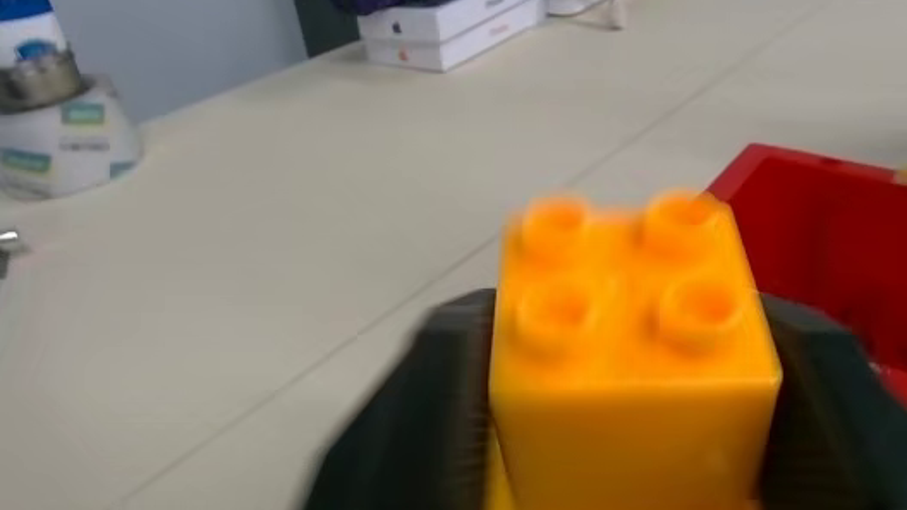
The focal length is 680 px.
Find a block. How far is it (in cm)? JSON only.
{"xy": [636, 376], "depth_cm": 7.4}
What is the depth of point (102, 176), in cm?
48.4
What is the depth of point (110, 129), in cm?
48.4
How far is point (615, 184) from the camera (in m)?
0.418
